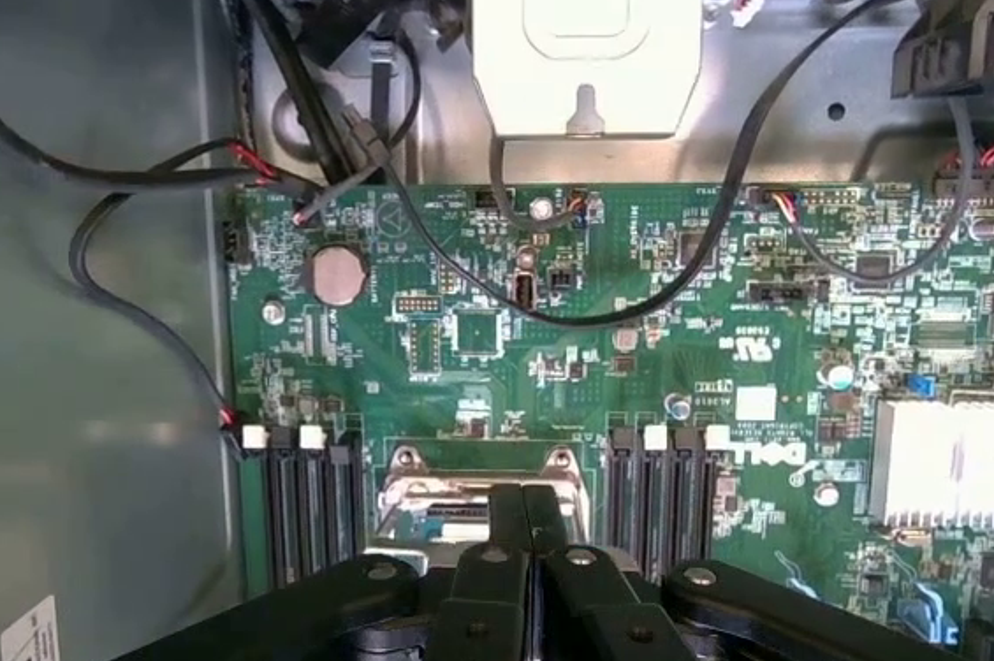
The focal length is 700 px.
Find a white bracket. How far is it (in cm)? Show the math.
Pixel: (586, 11)
Endpoints: (472, 12), (701, 12)
Size in pixels = 701 − 472 = 229 px
Real size ≈ 4.9 cm
Depth = focal length × real size / size in pixels = 700 × 4.9 / 229 = 15.0 cm
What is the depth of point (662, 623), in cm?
8.7
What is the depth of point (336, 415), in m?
0.25
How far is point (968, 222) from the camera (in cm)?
22.6
